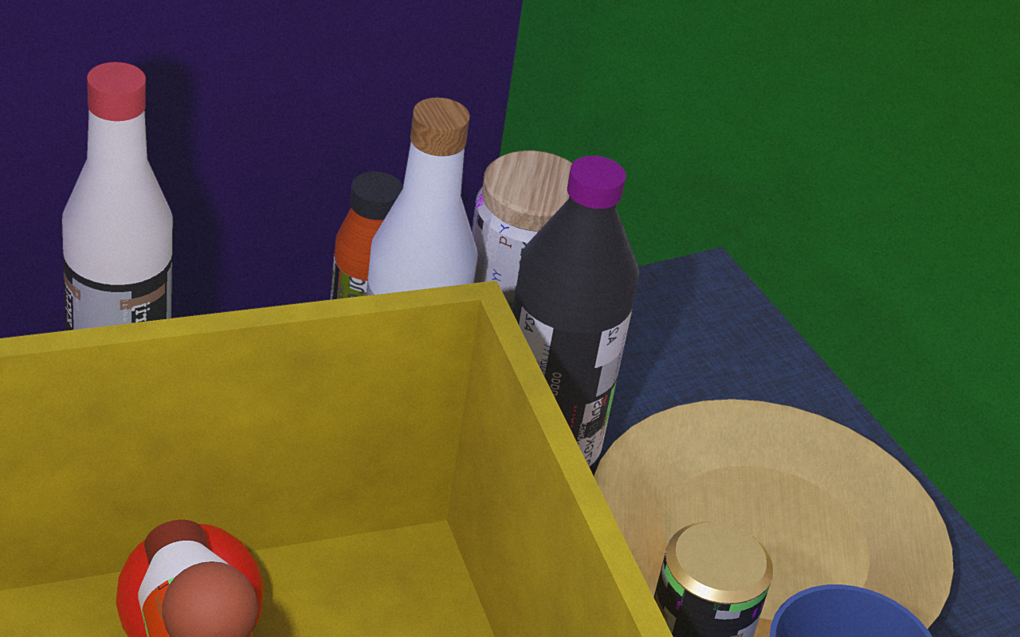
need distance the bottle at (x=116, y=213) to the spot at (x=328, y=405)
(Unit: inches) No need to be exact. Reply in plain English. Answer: approx 6 inches
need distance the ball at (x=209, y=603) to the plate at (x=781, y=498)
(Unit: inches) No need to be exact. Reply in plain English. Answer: approx 17 inches
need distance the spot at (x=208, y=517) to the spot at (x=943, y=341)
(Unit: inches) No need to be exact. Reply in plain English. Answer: approx 64 inches
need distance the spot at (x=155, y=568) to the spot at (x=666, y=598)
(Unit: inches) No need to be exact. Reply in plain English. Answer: approx 10 inches
